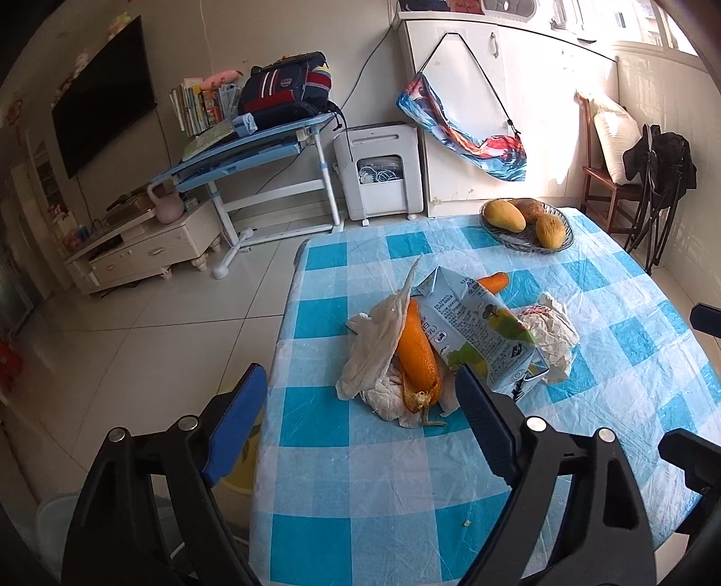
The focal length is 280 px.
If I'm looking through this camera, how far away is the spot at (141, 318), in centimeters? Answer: That's 113.3 centimeters.
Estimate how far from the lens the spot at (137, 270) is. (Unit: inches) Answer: The spot at (137, 270) sits about 51.9 inches away.
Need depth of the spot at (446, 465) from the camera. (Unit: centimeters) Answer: 16.0 centimeters or so.
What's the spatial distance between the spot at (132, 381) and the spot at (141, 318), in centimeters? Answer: Roughly 44.8 centimeters in a straight line.
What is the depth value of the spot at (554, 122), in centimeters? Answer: Estimated at 89.3 centimeters.
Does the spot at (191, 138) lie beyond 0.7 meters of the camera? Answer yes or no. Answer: Yes.
